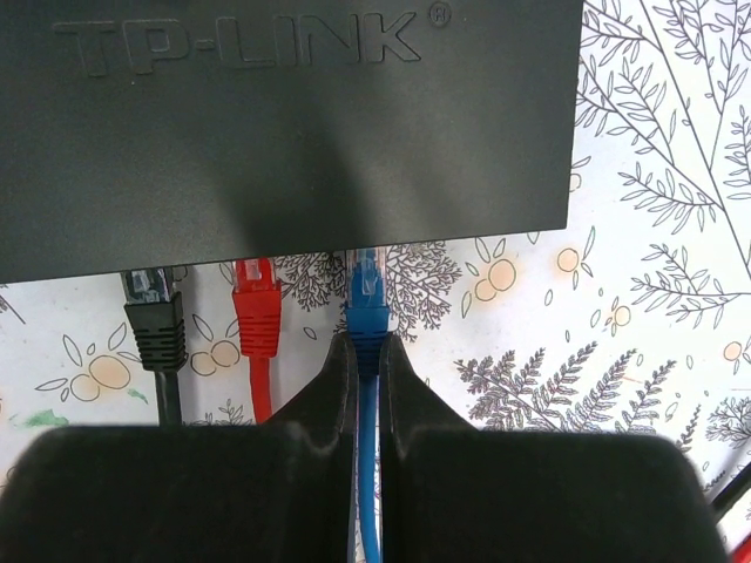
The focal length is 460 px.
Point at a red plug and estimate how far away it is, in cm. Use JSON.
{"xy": [256, 296], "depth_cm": 13.1}
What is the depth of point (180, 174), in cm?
10.7
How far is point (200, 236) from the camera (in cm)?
11.3
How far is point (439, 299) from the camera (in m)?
0.156
